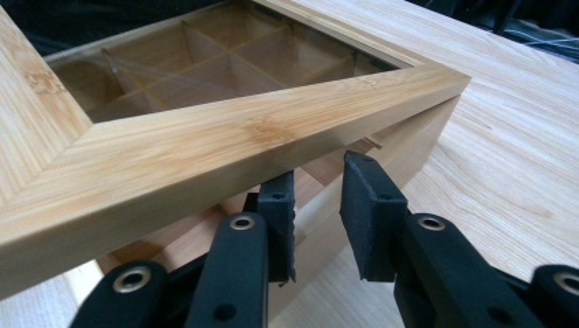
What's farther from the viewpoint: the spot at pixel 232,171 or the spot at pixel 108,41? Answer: the spot at pixel 108,41
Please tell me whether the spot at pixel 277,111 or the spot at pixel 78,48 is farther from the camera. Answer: the spot at pixel 78,48
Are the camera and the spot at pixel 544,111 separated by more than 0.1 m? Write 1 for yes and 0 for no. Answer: 1
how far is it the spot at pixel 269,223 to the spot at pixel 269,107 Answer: 0.039 m
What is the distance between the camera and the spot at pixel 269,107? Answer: 0.096 m
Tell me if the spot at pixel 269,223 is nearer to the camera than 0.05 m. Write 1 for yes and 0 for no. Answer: 0
